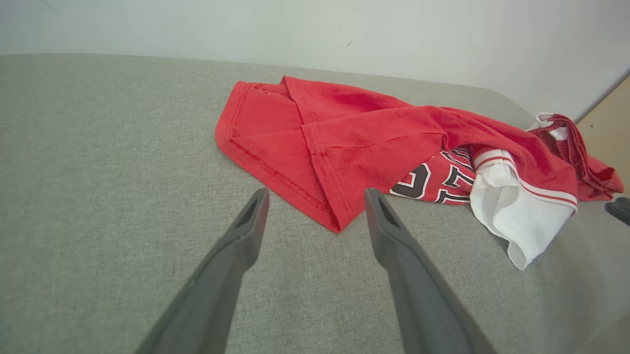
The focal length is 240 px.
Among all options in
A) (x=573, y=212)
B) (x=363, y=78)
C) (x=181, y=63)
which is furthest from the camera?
(x=363, y=78)

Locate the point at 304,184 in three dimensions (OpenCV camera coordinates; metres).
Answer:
(-0.007, 0.013, 0.212)

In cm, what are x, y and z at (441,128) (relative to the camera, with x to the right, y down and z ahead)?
(14.3, -4.6, 26.6)

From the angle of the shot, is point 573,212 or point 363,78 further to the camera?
point 363,78

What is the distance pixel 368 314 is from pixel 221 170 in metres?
0.17

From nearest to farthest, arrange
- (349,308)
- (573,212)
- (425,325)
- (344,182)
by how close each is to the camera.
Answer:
(425,325), (349,308), (344,182), (573,212)

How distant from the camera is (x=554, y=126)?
0.34 meters

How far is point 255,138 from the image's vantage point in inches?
8.54

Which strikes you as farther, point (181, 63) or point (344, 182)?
point (181, 63)

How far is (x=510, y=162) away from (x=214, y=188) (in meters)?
0.30

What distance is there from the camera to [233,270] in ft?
0.24

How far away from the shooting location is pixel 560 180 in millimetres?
266

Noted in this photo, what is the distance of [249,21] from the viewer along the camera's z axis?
477mm

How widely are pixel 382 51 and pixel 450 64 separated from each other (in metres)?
0.23

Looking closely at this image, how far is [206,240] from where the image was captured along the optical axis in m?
0.17

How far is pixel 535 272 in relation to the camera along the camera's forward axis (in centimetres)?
23.7

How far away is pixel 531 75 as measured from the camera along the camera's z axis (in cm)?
78.3

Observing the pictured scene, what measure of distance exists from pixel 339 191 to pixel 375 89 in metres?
0.25

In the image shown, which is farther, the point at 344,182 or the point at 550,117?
the point at 550,117

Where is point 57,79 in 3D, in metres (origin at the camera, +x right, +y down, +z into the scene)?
(-0.293, -0.104, 0.261)

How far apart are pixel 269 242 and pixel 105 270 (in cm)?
10.7

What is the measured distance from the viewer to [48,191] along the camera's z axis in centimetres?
17.1

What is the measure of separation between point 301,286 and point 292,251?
0.03 meters
